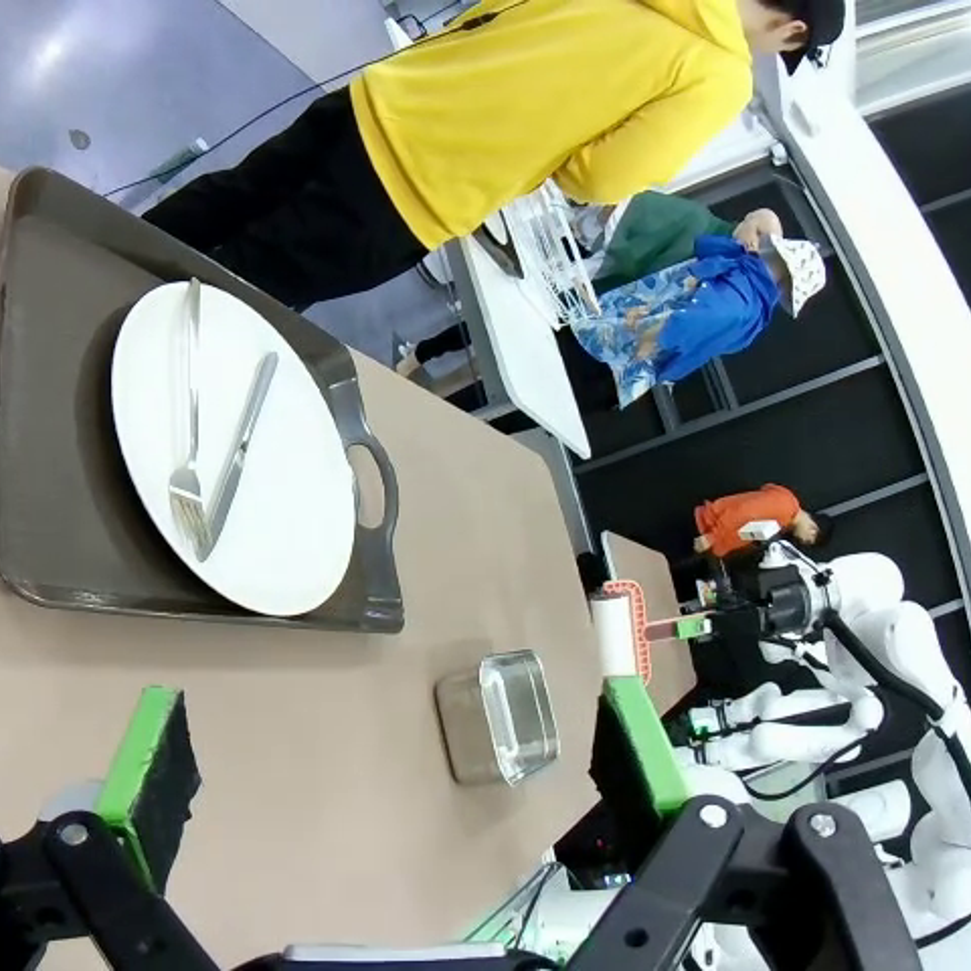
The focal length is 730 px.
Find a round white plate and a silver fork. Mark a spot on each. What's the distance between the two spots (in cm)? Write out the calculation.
Round white plate: at (284, 551), depth ≈ 53.0 cm
Silver fork: at (185, 484), depth ≈ 46.2 cm
Offset across the image ≈ 7.3 cm
Depth offset = 53.0 - 46.2 = 6.8 cm
Total distance = sqrt(offset across the image^2 + depth offset^2) = sqrt(7.3^2 + 6.8^2) = 10.0 cm
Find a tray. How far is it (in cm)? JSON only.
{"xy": [75, 545], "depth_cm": 38.5}
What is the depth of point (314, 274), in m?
1.17
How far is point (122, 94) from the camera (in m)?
2.01
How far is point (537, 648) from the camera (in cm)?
97.2
